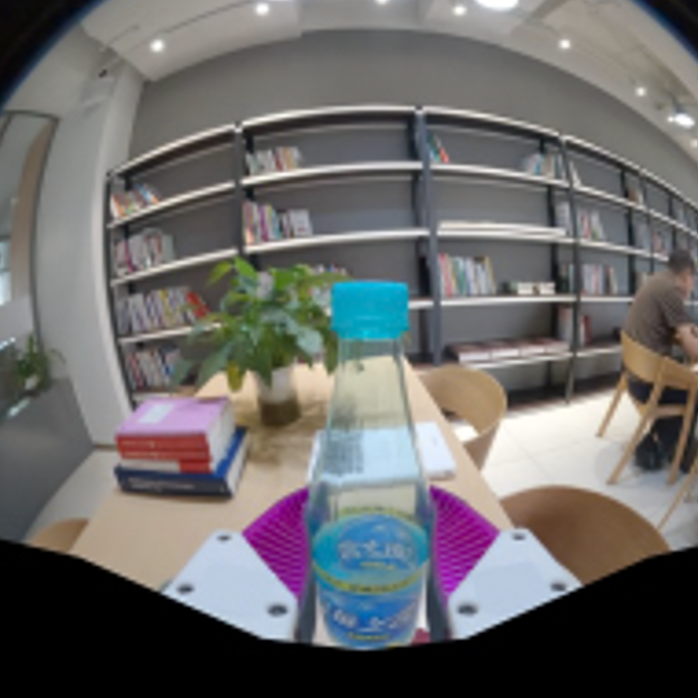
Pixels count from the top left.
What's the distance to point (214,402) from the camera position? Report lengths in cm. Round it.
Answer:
55 centimetres.
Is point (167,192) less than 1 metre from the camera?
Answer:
No.
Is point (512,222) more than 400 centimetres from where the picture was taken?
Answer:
No.
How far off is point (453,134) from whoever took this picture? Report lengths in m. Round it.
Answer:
1.77 metres.
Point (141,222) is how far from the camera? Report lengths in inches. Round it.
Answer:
73 inches.
